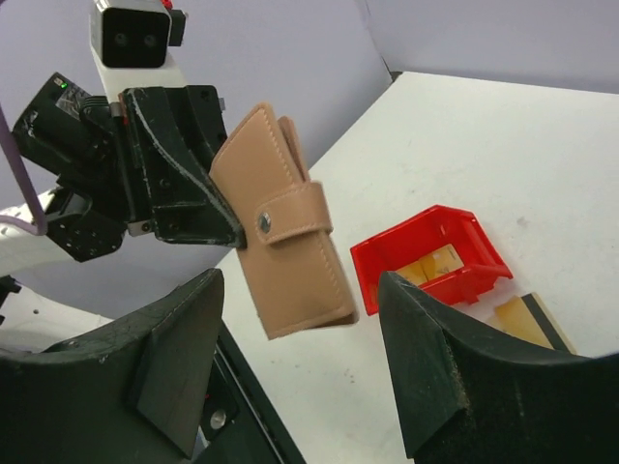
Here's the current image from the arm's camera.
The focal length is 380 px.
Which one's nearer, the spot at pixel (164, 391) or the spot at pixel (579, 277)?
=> The spot at pixel (164, 391).
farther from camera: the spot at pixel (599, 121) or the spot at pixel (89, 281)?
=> The spot at pixel (89, 281).
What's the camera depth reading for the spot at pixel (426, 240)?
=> 56.0 centimetres.
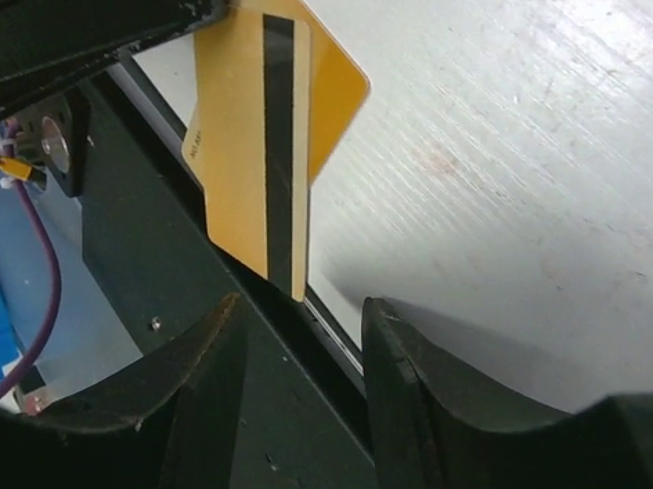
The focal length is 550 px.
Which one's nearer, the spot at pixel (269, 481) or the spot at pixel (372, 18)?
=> The spot at pixel (372, 18).
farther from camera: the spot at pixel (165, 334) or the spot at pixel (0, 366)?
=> The spot at pixel (0, 366).
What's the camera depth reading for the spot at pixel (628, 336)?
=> 10.2 centimetres.
